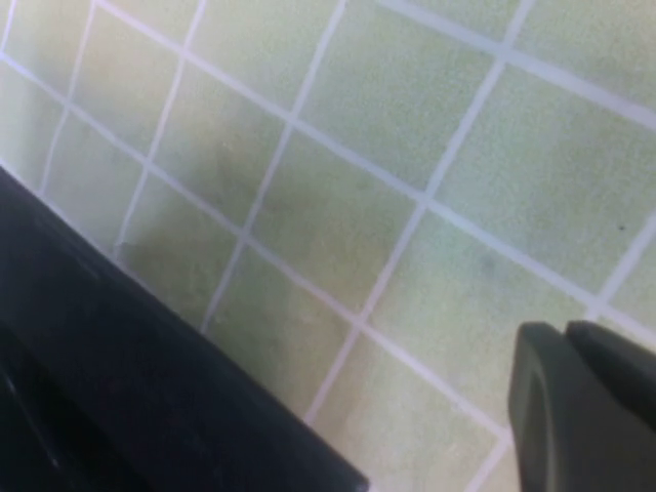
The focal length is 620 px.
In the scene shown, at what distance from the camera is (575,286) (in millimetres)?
169

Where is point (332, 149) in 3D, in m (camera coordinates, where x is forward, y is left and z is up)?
(0.208, -0.002, 0.037)

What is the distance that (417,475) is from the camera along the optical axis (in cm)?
19.5

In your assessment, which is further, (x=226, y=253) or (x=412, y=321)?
(x=226, y=253)

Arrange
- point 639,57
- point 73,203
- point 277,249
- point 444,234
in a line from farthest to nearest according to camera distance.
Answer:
point 73,203 → point 277,249 → point 444,234 → point 639,57

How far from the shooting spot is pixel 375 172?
0.199 meters

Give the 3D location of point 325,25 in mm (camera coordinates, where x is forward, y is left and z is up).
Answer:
(208, 0, 78)

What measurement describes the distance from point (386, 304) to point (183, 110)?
114mm

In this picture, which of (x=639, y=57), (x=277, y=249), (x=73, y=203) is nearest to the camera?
(x=639, y=57)

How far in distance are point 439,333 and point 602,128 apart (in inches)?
2.87

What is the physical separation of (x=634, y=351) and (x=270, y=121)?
153 mm

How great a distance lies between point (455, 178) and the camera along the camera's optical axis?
186 millimetres

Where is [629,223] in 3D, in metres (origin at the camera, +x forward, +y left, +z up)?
(0.161, -0.078, 0.009)

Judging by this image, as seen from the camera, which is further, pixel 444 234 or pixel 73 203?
pixel 73 203

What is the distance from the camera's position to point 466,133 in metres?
0.184

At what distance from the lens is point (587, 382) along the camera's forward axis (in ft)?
0.275

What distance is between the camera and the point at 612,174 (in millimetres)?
163

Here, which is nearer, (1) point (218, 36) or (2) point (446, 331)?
(2) point (446, 331)

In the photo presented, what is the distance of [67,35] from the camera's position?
28.1 centimetres

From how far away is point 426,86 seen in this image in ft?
0.622

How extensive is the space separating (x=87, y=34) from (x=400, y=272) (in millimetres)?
180

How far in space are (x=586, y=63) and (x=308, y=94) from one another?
0.088 meters

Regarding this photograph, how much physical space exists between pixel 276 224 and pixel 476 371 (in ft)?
0.279
